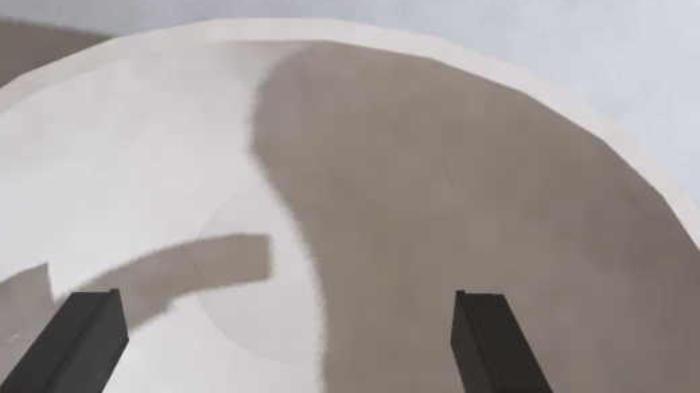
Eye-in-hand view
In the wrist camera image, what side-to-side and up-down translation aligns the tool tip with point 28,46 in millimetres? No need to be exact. I'd say 73 mm to the left and 53 mm up.
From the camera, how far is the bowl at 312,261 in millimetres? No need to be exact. About 146 mm.
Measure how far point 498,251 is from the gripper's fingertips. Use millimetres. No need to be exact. roughly 63 mm
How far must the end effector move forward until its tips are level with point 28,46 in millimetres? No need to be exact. 41 mm forward.
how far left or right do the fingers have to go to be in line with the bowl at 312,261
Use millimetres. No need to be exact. About 4 mm to the right.
